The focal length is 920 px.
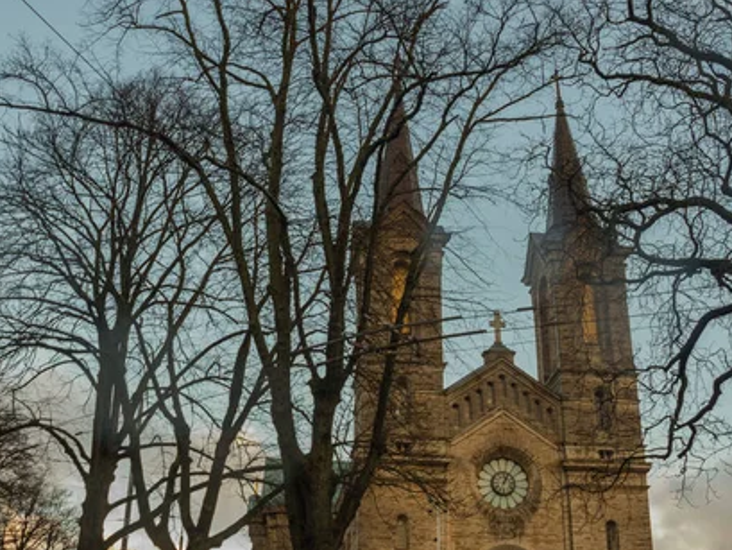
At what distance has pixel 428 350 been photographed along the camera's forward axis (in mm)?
36725

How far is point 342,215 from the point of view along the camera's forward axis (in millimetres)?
12233

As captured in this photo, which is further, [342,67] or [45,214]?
[45,214]

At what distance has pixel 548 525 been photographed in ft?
116

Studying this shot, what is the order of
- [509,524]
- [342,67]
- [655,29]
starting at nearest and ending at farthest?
[655,29], [342,67], [509,524]

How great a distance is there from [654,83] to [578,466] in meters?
27.7

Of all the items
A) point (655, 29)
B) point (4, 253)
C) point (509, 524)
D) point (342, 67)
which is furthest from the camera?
point (509, 524)

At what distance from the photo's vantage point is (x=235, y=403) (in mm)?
14913

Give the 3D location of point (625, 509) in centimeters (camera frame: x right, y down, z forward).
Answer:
(1032, 933, 3562)

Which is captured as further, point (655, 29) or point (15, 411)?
point (15, 411)

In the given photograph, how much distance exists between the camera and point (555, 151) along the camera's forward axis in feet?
44.2

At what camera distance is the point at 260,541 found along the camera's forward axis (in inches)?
2309

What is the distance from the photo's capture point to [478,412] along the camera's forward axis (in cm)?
3724

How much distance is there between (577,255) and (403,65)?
3609mm

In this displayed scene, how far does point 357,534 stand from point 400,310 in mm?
25053

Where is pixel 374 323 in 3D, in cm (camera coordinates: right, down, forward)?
(13, 68, 1283)

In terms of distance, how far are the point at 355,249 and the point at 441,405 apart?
83.4ft

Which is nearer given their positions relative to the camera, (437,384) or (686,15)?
(686,15)

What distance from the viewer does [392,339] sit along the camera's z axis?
12.4 meters

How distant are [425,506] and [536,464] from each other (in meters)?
5.01

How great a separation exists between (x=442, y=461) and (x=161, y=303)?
2273cm

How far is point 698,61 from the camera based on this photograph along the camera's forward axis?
34.9 ft

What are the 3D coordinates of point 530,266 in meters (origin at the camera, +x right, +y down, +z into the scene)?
(7.66, -0.42, 42.20)
